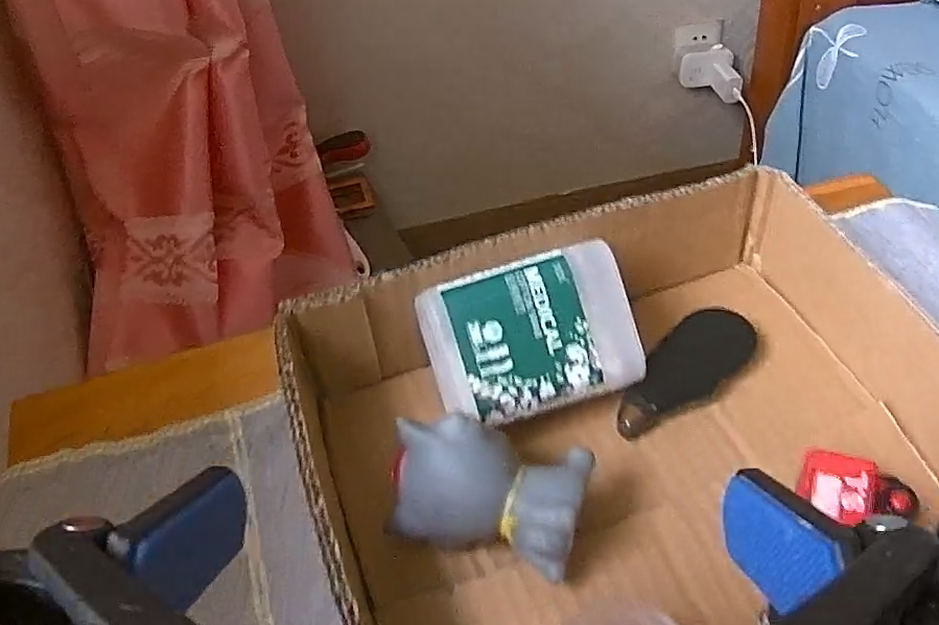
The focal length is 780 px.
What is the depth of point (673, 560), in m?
0.284
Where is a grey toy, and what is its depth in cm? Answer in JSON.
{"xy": [468, 488], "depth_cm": 27.0}
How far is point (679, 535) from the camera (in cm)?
29.1
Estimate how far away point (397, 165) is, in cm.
112.1
